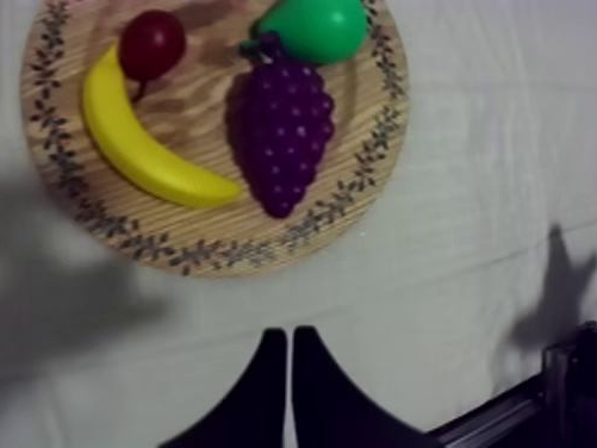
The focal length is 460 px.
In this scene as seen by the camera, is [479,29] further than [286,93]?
Yes

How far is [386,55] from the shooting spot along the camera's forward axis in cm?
40.2

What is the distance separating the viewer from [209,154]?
363 mm

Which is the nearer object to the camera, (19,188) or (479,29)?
(19,188)

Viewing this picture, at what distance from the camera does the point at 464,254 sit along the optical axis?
0.438m

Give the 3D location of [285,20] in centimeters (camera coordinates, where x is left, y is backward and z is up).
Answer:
(0.9, -33.5, 15.8)

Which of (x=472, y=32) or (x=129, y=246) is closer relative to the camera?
(x=129, y=246)

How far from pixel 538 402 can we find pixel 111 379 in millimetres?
478

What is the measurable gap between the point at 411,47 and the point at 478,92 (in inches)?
3.52

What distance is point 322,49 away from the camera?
344 millimetres

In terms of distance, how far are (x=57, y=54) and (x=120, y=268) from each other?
182mm

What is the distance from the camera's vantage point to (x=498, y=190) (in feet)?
1.488

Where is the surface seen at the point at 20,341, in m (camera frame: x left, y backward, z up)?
(0.222, -0.313, -0.094)

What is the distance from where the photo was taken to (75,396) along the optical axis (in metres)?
0.326

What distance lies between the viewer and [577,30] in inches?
20.24

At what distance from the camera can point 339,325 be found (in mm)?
396

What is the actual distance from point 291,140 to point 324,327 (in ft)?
0.537

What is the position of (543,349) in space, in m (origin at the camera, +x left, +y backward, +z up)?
(-0.293, -0.479, -0.148)

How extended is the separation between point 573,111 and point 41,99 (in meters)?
0.587

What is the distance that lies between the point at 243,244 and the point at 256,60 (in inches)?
6.13

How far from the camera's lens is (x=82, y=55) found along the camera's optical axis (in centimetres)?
32.4
